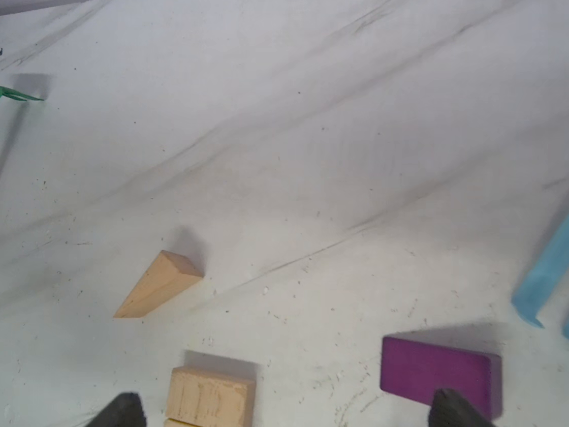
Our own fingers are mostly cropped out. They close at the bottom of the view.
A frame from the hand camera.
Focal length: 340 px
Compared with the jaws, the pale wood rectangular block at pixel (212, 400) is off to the left.
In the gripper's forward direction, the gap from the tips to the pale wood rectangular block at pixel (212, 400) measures 3.6 inches.
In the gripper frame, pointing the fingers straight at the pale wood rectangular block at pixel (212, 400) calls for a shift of 1.9 inches left and 4.6 inches down.
